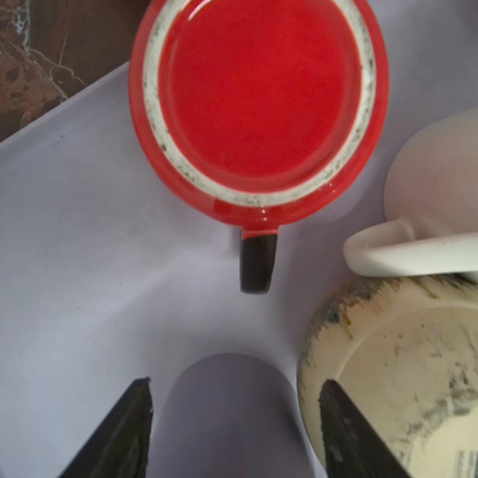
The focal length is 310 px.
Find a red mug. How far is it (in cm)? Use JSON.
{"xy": [258, 86], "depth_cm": 9.4}
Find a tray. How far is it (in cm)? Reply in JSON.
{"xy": [46, 282], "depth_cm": 18.9}
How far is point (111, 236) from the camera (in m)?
0.185
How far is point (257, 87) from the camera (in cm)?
9.4
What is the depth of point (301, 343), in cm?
18.7
